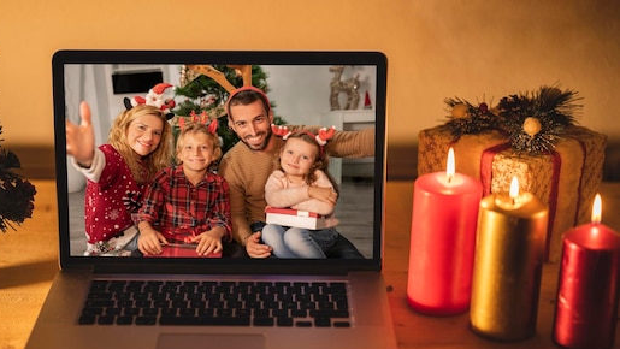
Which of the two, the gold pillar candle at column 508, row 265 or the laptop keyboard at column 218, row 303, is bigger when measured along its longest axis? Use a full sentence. Size-wise, of the gold pillar candle at column 508, row 265 and the laptop keyboard at column 218, row 303, the bigger one is the laptop keyboard.
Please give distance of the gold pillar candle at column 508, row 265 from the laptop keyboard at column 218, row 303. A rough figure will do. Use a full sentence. Going straight from the gold pillar candle at column 508, row 265 to the laptop keyboard at column 218, row 303 covers 1 ft.
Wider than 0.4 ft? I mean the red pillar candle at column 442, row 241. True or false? false
